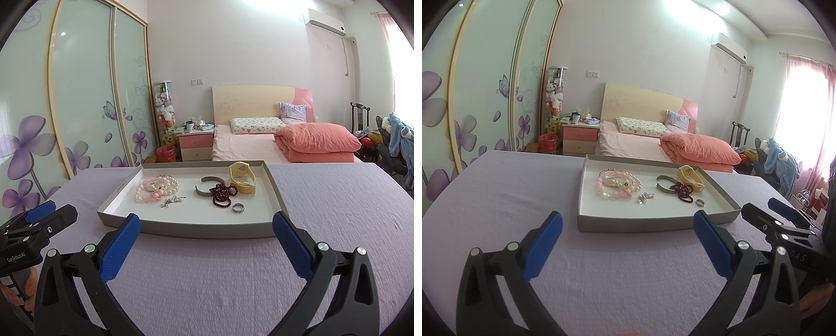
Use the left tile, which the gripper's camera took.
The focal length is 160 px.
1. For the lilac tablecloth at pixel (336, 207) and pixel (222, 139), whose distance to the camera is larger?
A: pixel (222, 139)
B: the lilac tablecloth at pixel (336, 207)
A: pixel (222, 139)
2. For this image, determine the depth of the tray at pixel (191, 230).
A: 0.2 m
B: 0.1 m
A: 0.2 m
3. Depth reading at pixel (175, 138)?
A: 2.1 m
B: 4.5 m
A: 2.1 m
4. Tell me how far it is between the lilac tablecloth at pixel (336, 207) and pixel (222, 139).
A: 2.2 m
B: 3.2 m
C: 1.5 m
C: 1.5 m
